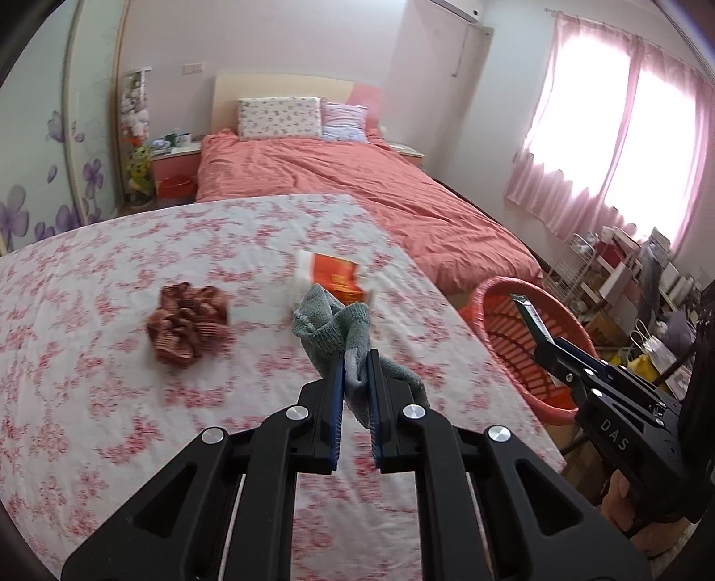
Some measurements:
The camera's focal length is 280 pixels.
Input: For this image, determine the depth of the point at [312, 61]. Reply in plain English.
Output: The depth of the point at [312, 61] is 172 centimeters.
Input: What's the spatial distance between the point at [220, 81] and the point at [337, 495]? Reply in plain English.
Output: Between the point at [220, 81] and the point at [337, 495], the distance is 245 centimeters.
Input: Tell me how far into the scene the point at [431, 65] sits, measured from the camera. Reply in plain English.
Output: The picture puts the point at [431, 65] at a depth of 210 centimeters.
Input: Checking: how far is the point at [220, 81] from my camera right now? Reply in plain English.
Output: In camera coordinates, the point at [220, 81] has a depth of 148 centimeters.
Input: What's farther from the viewpoint: the point at [337, 495] or the point at [399, 200]? Reply in plain English.
Output: Between the point at [337, 495] and the point at [399, 200], the greater distance from the camera belongs to the point at [399, 200].
Input: Would you say the point at [506, 163] is behind the point at [182, 306], depth-wise, from the camera's view? Return a boolean.
Output: true
Input: How far would I have to move to get from the point at [399, 200] to the point at [312, 61] in a straight line? Reply in plain English.
Output: The 3D distance between the point at [399, 200] and the point at [312, 61] comes to 170 centimeters.
Input: What is the true 3D distance from the point at [431, 65] to the point at [506, 163]? Reply in plain English.
Output: The distance separating the point at [431, 65] and the point at [506, 163] is roughly 132 centimeters.
